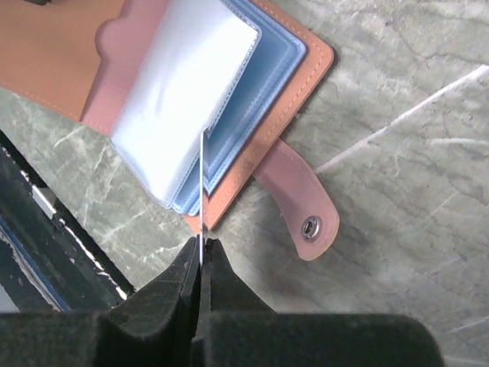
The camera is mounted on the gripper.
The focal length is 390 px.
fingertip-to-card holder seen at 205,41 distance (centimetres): 8.0
